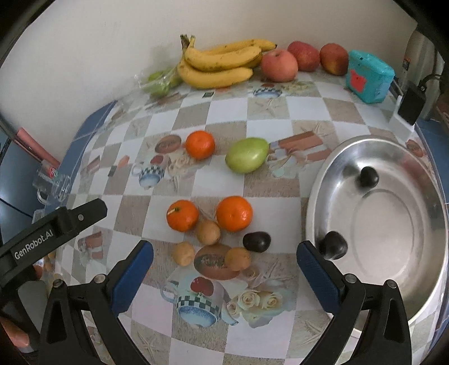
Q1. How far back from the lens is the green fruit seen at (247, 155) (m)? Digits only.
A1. 0.18

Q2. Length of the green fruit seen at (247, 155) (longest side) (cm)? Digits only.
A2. 5

